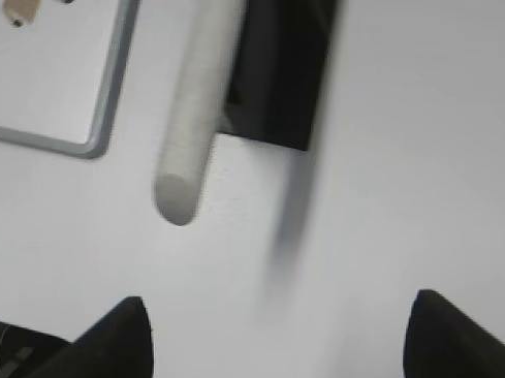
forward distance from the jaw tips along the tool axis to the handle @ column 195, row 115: 2.5 cm
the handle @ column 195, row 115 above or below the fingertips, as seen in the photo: Above
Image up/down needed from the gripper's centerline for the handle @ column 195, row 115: Up
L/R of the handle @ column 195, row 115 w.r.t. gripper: Left
